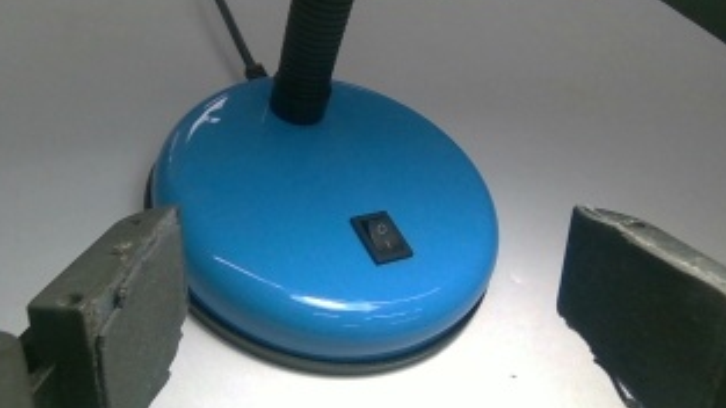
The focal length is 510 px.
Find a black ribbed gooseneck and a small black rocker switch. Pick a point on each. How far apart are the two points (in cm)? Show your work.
Black ribbed gooseneck: at (318, 31), depth ≈ 18.3 cm
Small black rocker switch: at (381, 235), depth ≈ 17.6 cm
Difference across the image ≈ 7.7 cm
Depth difference = 18.3 − 17.6 = 0.7 cm
Distance = √(difference across the image² + depth difference²) = √(7.7² + 0.7²) = 7.7 cm
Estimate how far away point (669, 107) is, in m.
0.353
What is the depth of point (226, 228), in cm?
16.6
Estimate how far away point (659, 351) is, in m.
0.075
